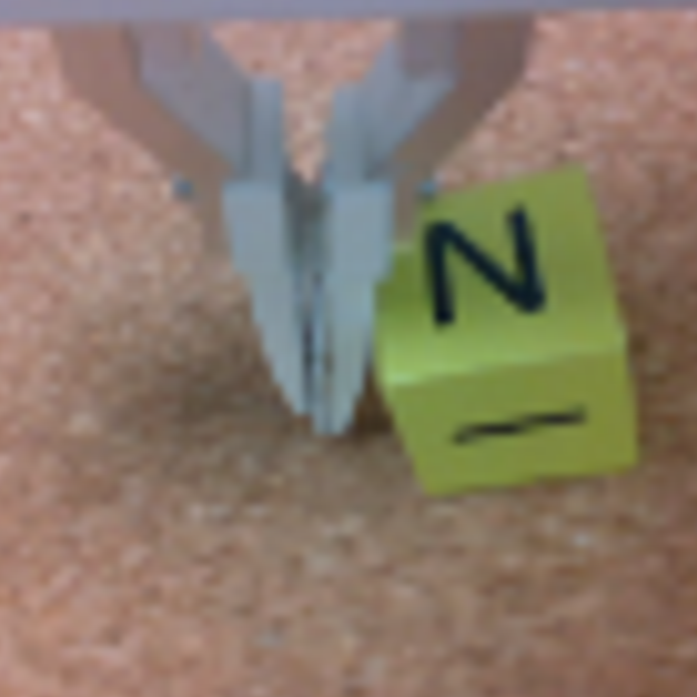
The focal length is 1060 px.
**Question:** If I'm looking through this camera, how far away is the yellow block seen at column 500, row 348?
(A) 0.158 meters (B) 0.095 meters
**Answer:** (A) 0.158 meters

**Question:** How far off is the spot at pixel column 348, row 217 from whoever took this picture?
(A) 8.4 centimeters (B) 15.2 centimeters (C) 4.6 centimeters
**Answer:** (B) 15.2 centimeters

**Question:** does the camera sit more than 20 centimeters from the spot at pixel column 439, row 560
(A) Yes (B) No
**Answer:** (B) No

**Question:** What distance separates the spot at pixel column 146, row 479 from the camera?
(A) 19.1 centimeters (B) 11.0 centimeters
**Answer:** (A) 19.1 centimeters

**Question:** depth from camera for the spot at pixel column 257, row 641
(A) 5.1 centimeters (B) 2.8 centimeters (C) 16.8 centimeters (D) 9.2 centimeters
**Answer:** (C) 16.8 centimeters

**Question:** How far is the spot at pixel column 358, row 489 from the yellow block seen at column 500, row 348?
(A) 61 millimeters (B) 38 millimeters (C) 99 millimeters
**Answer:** (B) 38 millimeters

